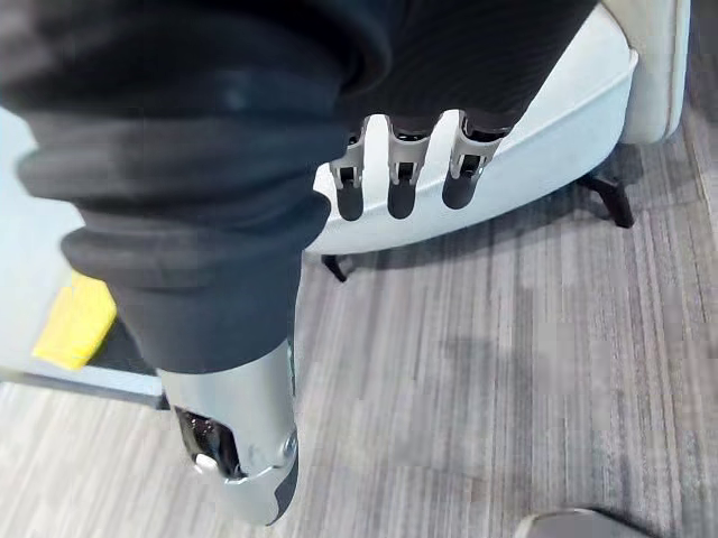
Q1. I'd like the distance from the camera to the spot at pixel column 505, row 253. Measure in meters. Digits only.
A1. 0.672

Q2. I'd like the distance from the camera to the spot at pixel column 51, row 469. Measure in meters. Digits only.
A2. 1.047

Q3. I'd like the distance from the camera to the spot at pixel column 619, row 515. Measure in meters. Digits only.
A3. 0.438

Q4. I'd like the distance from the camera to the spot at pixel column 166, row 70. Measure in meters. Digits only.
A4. 0.039

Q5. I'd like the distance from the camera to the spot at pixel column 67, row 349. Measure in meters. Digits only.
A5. 0.767

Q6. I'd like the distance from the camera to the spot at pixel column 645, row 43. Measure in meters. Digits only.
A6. 0.317

